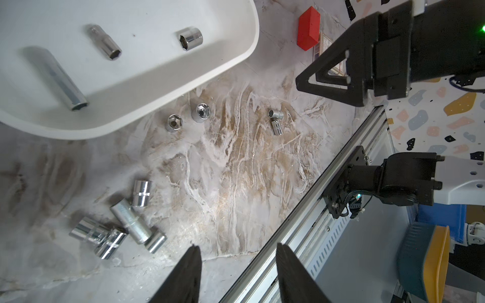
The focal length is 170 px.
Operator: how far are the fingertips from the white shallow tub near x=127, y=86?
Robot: 19.5 cm
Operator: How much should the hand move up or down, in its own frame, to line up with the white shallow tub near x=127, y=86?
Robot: 6.9 cm up
